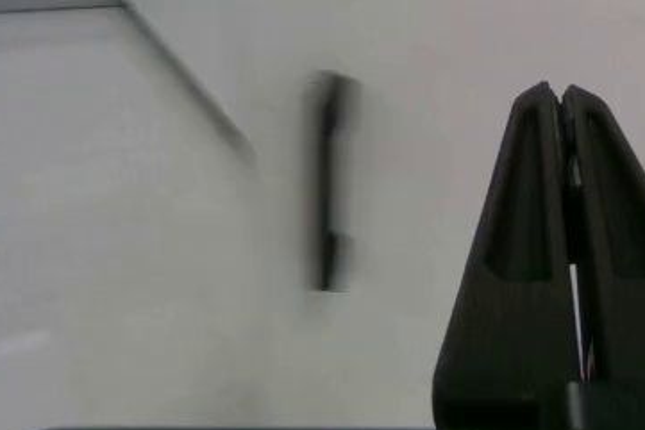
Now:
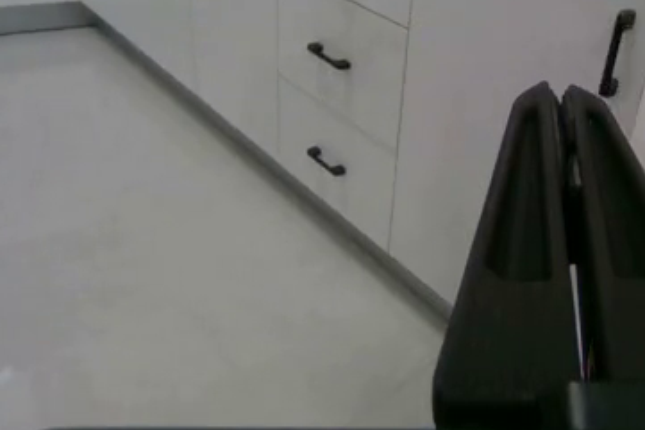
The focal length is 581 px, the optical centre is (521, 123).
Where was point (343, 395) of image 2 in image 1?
[235, 363]
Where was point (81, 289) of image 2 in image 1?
[18, 238]
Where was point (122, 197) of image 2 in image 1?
[90, 157]
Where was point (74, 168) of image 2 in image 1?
[56, 129]
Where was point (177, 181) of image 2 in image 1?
[147, 146]
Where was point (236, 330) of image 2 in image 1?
[151, 290]
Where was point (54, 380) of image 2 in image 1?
out of view
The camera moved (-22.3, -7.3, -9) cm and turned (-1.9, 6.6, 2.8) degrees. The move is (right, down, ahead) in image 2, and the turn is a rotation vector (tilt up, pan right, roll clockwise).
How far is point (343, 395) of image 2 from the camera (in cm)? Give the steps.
Match in image 1: (235, 363)
Lens distortion: small
Corrected for the turn = (235, 363) rotated by (1.9, -6.6, -2.8) degrees = (164, 372)
Disparity in x = 164 - 343 = -179 px
Pixels from centre = 164 - 521 = -357 px
Depth = (focal length * move right - pixels from centre * move ahead) / disparity = (581 * (-22.3) - (-357) * (-9)) / (-179) = (-12956.3 - 3213) / (-179) = -16169.3 / (-179) = 90.3 cm
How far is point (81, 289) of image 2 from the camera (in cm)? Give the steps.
Match in image 1: (18, 238)
Lens distortion: too large to triangulate
Depth ~ 100.3 cm
